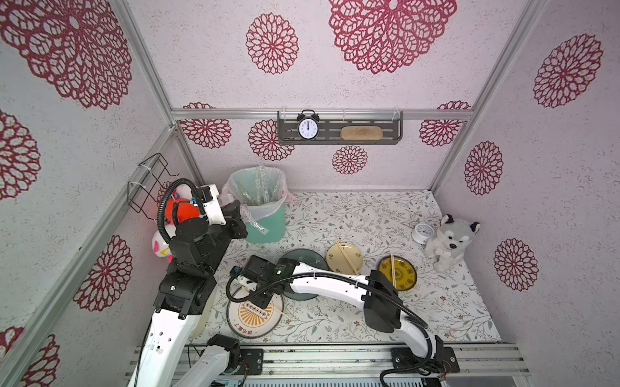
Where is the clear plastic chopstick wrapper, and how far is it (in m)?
(263, 230), 0.667 m
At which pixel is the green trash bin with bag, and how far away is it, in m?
(262, 194), 0.931 m
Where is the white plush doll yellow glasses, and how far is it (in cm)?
(162, 248), 80.9 cm
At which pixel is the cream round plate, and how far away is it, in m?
(336, 261), 0.971 m
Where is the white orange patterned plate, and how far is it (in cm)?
(246, 317), 83.9 cm
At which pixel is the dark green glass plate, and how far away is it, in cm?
(309, 257), 98.7 cm
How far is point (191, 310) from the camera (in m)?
0.42
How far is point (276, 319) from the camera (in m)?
0.82
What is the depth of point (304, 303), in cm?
87.5
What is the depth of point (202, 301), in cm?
44.5
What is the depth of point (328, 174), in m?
1.22
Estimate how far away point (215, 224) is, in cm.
53.4
